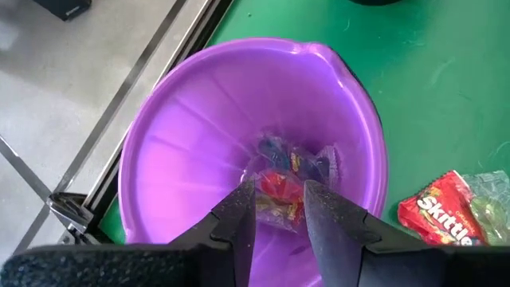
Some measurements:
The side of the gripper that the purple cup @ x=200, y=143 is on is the left.
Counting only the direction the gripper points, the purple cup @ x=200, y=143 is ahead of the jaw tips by 12.4 centimetres.
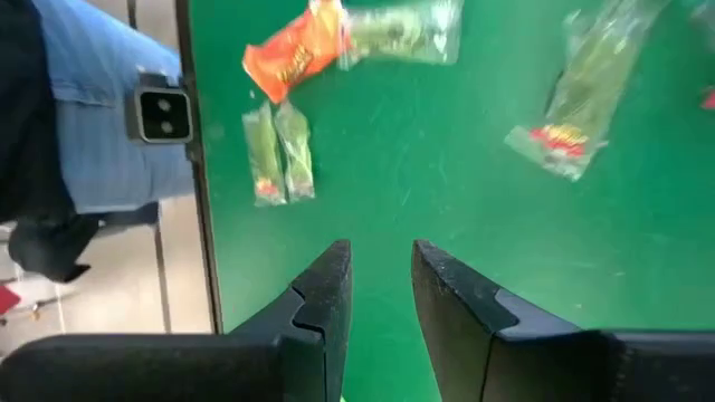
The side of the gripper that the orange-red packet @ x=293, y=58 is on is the left.
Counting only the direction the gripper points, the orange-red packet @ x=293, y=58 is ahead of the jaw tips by 15.9 centimetres.
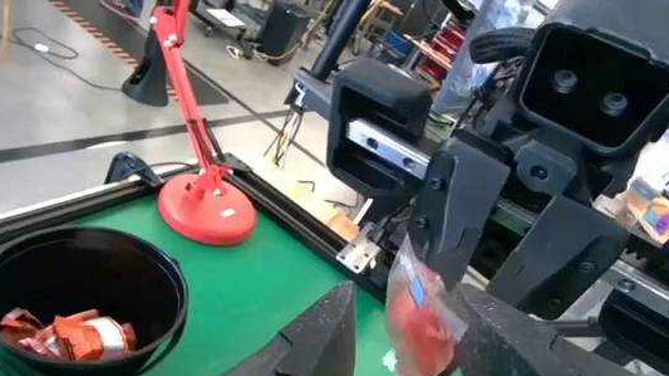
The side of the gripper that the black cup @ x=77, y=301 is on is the left.
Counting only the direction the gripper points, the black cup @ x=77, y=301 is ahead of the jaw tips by 25.6 centimetres.
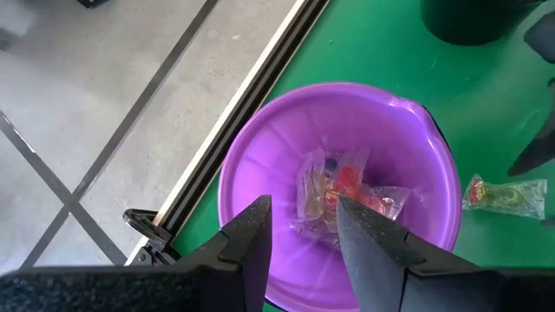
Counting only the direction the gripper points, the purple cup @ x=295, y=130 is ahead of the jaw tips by 15.2 centimetres.
